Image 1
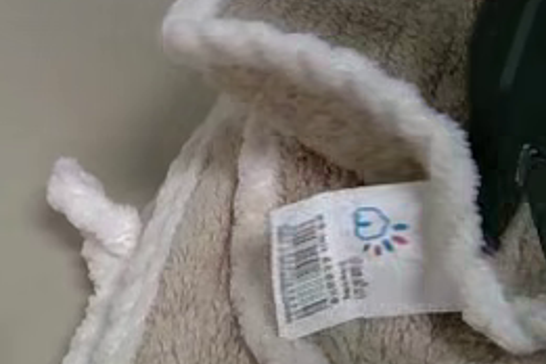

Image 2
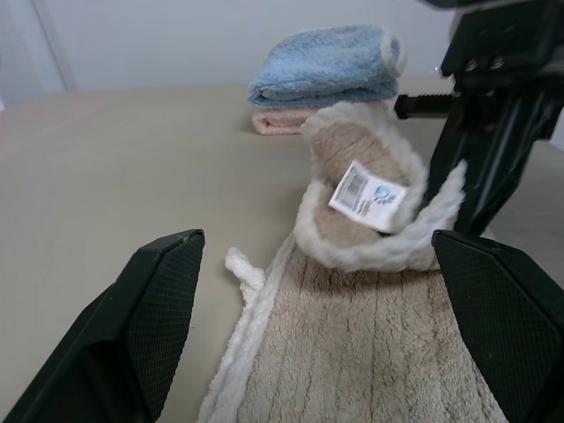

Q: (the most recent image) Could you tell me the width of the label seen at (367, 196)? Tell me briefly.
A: Just about 3.0 cm.
